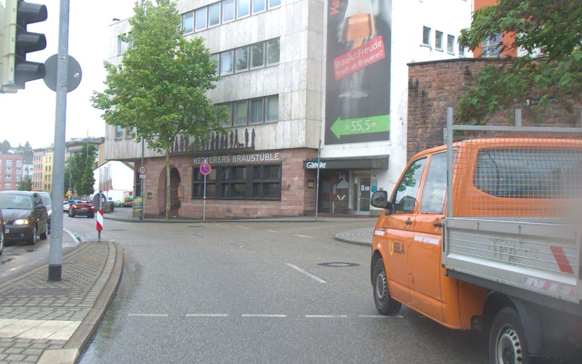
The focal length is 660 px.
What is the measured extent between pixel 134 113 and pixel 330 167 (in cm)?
1399

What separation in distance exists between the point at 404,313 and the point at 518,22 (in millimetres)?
12001

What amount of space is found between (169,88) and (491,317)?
113 ft

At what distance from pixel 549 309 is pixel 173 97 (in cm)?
3612

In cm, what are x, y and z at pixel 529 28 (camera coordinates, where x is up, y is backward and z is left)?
(368, -1660, -600)

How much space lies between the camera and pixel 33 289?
951 cm

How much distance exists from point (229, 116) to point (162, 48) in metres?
5.64

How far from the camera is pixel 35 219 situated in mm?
17506

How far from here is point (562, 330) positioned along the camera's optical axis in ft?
13.1

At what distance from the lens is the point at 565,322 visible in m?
3.93

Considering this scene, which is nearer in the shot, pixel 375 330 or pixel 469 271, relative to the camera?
pixel 469 271

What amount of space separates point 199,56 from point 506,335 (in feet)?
116

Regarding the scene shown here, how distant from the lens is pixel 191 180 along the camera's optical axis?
46.2m

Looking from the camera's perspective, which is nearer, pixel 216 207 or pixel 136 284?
pixel 136 284

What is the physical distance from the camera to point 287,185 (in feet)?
128

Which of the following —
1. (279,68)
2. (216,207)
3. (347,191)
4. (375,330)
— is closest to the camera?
(375,330)

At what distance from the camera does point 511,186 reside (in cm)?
542

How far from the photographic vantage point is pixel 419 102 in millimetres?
33152

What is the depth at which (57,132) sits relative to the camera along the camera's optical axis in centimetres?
985

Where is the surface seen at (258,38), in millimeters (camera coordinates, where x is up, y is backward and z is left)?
(8553, -41036, 2039)

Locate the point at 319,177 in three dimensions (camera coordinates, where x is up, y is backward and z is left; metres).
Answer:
(0.21, -32.28, -1.40)

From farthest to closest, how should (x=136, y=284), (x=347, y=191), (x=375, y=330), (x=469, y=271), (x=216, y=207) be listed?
(x=216, y=207) → (x=347, y=191) → (x=136, y=284) → (x=375, y=330) → (x=469, y=271)

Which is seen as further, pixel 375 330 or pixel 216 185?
pixel 216 185
